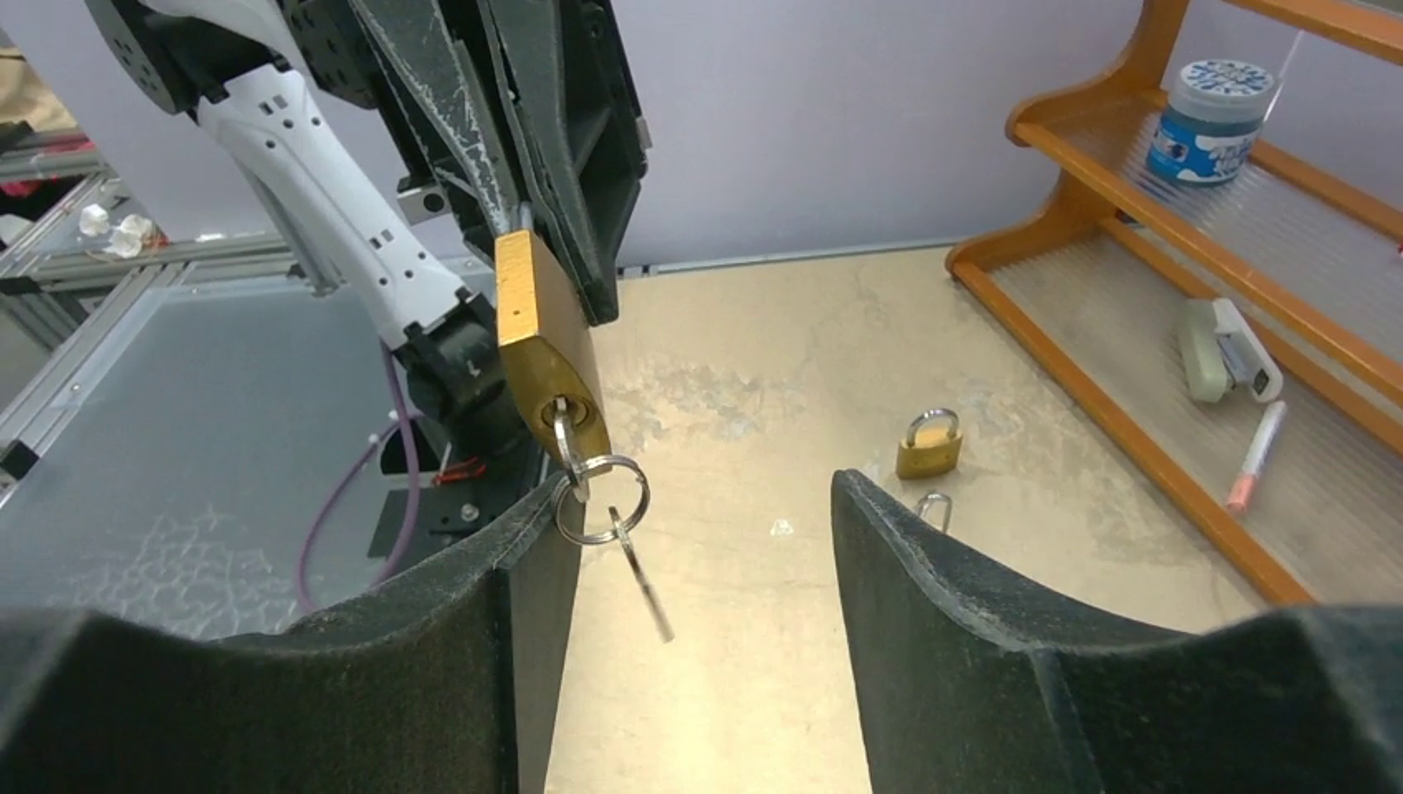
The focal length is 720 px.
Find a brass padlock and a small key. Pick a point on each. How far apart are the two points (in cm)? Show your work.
Brass padlock: at (927, 459), depth ~ 55.5 cm
Small key: at (646, 586), depth ~ 53.0 cm
Offset in the image plane ~ 23.4 cm
Depth offset = 55.5 - 53.0 = 2.5 cm
Straight-line distance = sqrt(offset in the image plane**2 + depth offset**2) = sqrt(23.4**2 + 2.5**2) = 23.5 cm
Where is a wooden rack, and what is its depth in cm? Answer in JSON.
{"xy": [1278, 240], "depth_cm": 49.5}
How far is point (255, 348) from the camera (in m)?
0.779
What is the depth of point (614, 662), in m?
0.499
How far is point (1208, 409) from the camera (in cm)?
58.0
